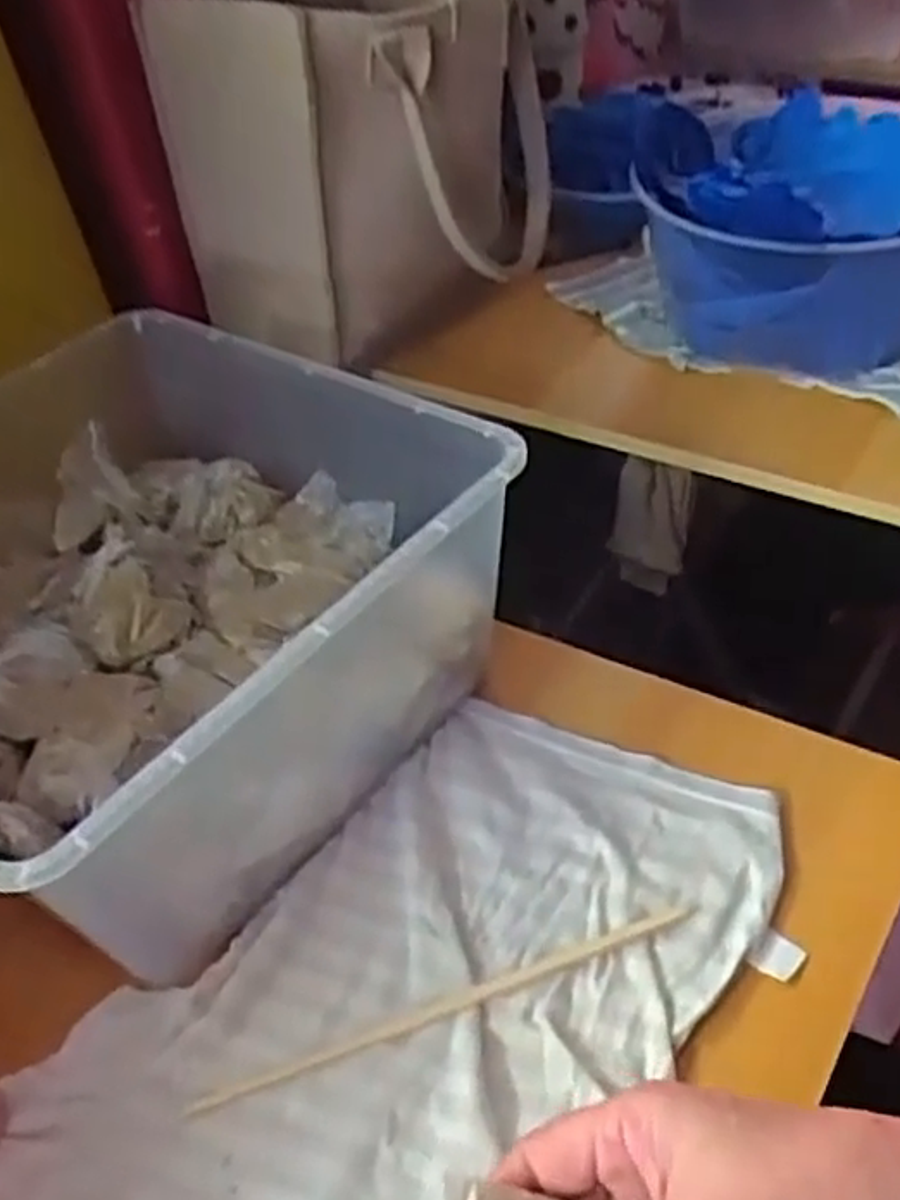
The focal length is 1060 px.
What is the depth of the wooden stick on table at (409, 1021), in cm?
45.6
